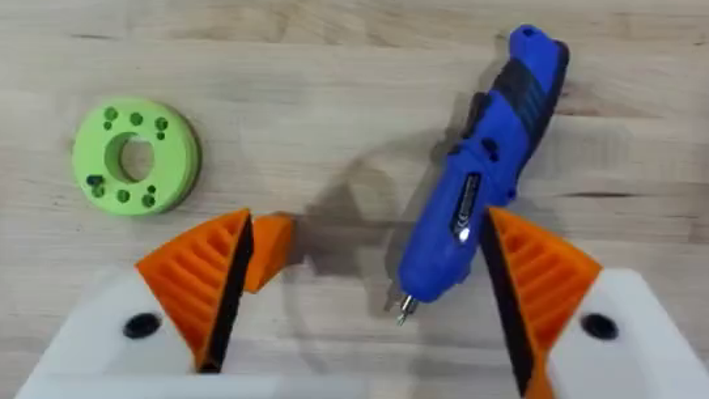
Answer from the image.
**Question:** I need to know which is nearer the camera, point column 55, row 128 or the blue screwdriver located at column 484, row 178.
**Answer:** blue screwdriver located at column 484, row 178

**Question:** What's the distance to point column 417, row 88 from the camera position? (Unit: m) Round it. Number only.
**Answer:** 0.36

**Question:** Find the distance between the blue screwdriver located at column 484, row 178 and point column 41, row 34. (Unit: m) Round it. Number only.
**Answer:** 0.35

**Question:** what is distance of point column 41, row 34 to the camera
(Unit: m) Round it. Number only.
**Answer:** 0.37

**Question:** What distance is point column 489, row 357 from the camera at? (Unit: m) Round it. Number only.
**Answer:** 0.36

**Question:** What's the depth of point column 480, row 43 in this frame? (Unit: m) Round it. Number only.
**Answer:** 0.36

